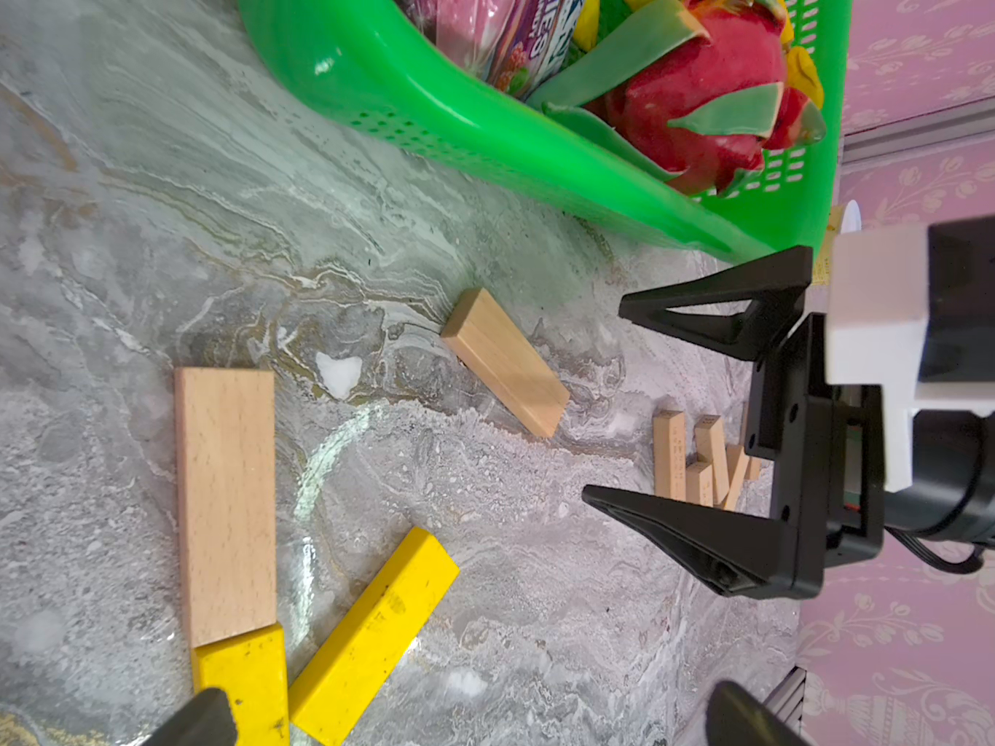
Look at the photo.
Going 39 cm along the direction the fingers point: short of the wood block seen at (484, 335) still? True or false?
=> False
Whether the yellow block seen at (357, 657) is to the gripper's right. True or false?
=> False
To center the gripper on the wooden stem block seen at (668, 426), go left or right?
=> right
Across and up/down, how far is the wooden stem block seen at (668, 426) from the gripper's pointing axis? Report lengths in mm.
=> 153 right and 81 down
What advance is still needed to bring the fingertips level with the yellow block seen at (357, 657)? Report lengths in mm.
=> 85
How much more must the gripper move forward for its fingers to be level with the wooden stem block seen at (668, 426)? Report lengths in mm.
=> 276
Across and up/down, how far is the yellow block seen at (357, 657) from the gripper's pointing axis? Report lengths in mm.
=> 49 left and 89 down
